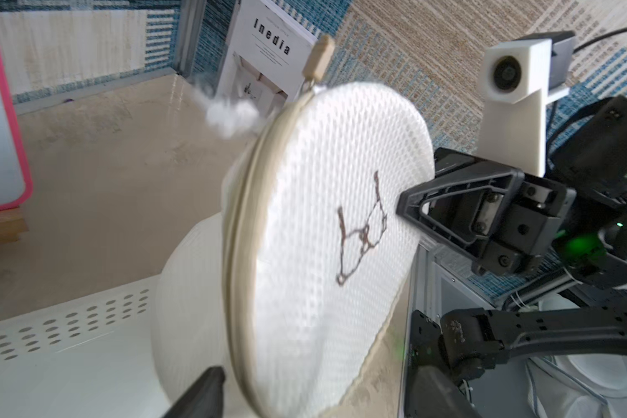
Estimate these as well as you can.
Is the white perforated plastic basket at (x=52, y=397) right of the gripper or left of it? left
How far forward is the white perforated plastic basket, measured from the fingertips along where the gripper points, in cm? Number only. 10
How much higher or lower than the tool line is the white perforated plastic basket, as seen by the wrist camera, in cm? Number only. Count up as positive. -17
